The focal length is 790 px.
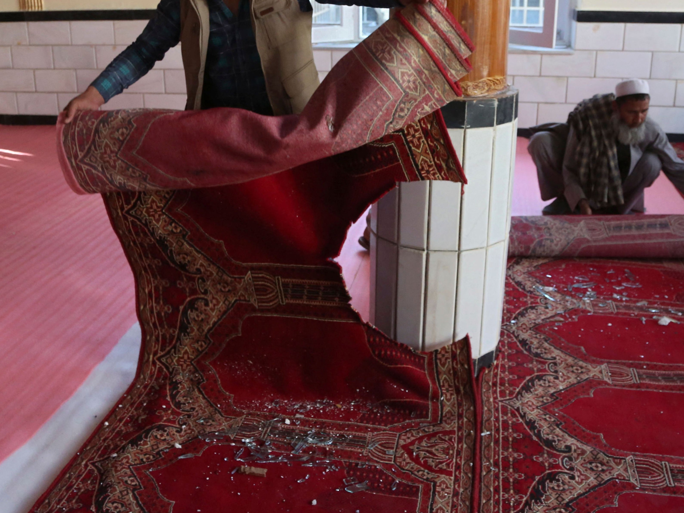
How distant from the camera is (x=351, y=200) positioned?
212 centimetres

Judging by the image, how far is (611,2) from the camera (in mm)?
5502

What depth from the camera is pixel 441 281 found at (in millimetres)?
2332

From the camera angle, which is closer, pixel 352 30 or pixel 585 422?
pixel 585 422

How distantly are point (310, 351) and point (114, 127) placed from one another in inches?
33.5

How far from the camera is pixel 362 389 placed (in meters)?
2.32

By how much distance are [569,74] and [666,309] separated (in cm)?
309

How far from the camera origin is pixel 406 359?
2328mm

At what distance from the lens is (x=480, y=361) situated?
2.51 meters

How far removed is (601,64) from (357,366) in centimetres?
413

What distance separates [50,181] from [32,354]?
7.48 feet

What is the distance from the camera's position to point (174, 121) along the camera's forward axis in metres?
1.98

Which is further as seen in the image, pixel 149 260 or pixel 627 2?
pixel 627 2

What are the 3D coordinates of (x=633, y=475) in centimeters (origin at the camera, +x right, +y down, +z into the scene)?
(74, 55, 201)

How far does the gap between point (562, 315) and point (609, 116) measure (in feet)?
4.02

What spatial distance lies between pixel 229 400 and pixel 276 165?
2.51ft

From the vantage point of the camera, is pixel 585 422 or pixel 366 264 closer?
pixel 585 422

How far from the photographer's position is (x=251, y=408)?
2.28 meters

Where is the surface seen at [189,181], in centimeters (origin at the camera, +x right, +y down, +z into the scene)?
(-39, -19, 202)

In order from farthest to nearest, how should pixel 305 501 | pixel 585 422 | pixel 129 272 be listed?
pixel 129 272 > pixel 585 422 > pixel 305 501

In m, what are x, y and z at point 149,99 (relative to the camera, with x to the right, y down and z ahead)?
(-1.51, -1.23, 6.16)

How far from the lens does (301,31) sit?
223cm

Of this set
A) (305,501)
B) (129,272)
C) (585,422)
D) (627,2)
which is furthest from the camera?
(627,2)
